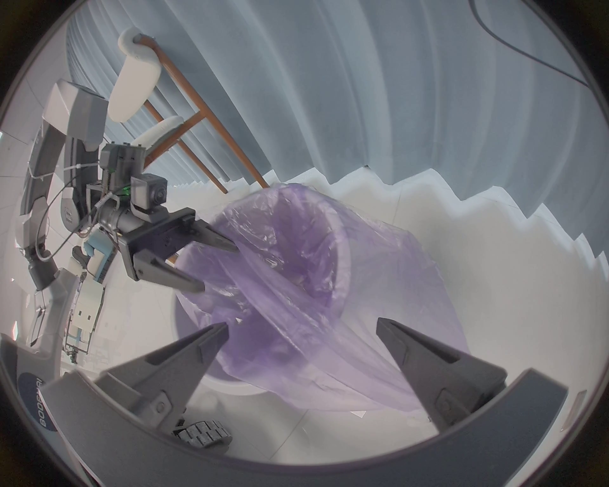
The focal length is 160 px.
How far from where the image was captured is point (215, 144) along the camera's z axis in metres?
0.625

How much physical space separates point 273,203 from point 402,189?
39.7 centimetres

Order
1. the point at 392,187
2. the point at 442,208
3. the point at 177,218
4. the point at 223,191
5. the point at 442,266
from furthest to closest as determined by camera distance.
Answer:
1. the point at 223,191
2. the point at 392,187
3. the point at 442,208
4. the point at 442,266
5. the point at 177,218

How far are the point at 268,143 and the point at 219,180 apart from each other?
52.6 cm

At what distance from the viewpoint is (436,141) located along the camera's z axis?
0.291 m

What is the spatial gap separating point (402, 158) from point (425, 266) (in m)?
0.252

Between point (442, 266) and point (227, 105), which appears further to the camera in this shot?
point (227, 105)

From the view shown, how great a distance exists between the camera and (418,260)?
30.3 cm

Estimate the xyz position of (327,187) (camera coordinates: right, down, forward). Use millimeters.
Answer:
(84, -191, 532)

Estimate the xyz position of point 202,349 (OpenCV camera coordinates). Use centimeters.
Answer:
(-4.7, 4.9, 6.1)

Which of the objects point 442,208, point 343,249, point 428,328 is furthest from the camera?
point 442,208

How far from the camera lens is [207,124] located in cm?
45.0

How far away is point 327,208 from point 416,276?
26.5cm

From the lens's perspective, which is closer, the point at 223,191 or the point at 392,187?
the point at 392,187

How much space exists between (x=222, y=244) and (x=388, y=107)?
36.5 cm

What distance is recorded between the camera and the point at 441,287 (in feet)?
0.848

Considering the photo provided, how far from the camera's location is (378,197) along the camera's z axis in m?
0.430

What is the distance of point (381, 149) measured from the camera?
327mm

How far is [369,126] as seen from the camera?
1.060 ft

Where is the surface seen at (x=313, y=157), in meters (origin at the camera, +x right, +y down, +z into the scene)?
(0.035, -0.281, 0.495)

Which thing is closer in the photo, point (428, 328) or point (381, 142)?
point (428, 328)

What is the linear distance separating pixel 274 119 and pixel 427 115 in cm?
41.3

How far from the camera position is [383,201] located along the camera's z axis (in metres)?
0.418
